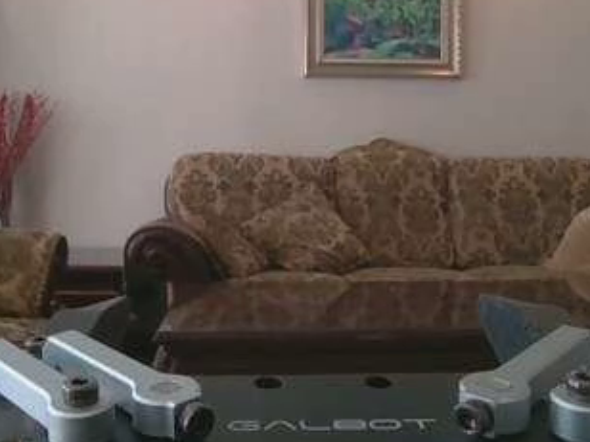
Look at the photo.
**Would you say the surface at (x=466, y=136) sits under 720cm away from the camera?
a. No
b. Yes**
b

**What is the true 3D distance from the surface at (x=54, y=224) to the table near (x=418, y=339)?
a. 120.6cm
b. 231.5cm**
b

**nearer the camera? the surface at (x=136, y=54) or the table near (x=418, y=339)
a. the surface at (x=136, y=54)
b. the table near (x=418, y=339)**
b

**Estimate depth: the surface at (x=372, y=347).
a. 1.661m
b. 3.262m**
a

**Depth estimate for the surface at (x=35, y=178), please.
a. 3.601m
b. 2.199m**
a

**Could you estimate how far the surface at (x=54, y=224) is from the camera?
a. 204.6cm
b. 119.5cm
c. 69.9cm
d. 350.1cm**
d

